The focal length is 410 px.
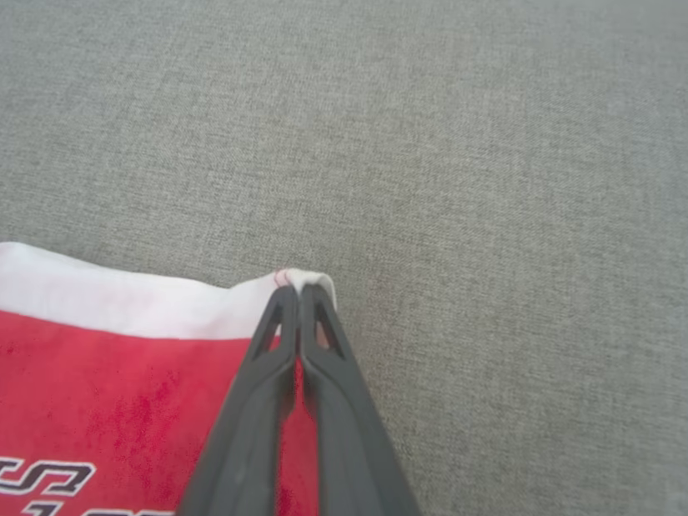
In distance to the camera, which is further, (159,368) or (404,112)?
(404,112)

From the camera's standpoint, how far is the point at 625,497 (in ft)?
0.373

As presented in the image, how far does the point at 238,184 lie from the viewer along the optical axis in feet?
0.461

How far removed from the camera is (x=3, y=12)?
0.170 meters

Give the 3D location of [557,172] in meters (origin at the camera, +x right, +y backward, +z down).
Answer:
(0.072, -0.145, -0.029)

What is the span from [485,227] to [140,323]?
113 mm

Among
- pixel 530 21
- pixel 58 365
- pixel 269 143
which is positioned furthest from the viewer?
pixel 530 21

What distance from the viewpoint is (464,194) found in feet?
0.462

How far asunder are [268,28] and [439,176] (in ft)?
0.300

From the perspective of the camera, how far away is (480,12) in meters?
0.171

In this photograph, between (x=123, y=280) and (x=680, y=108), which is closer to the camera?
(x=123, y=280)

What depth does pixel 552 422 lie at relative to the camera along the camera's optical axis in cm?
11.9

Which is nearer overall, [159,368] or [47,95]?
[159,368]

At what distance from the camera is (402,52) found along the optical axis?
0.531ft

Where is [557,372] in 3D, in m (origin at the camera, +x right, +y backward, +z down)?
(0.063, -0.123, 0.034)

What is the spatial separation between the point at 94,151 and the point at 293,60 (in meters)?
0.081

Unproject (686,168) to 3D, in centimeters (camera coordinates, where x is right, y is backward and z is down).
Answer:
(11.7, -14.7, -3.0)

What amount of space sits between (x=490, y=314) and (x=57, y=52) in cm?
19.2

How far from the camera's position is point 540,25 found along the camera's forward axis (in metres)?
0.169

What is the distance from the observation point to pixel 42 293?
0.390 ft

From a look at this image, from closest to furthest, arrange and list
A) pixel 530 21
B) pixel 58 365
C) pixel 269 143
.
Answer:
pixel 58 365 → pixel 269 143 → pixel 530 21

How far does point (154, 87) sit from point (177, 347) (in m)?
0.101

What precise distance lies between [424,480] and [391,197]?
8.8cm
